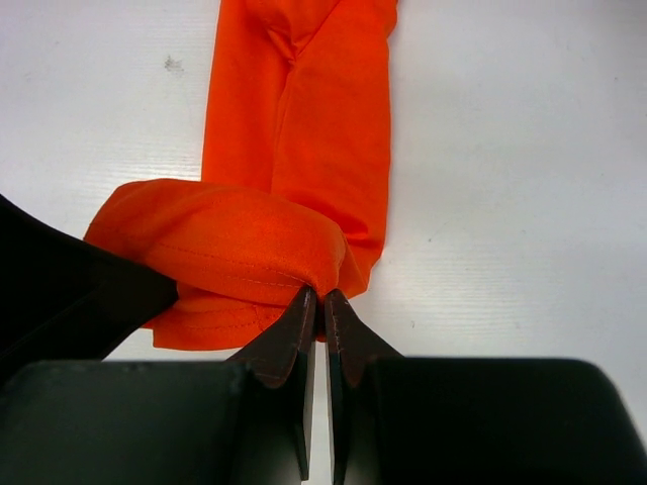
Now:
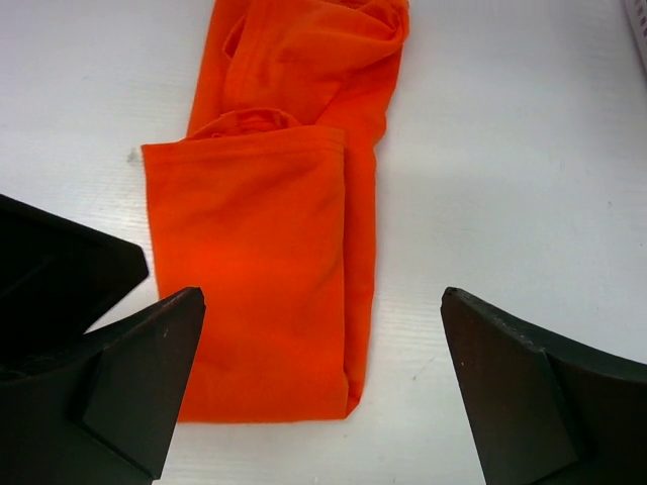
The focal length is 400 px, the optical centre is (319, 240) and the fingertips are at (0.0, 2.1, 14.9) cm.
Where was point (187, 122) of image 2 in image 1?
[215, 31]
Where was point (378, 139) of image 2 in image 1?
[390, 32]
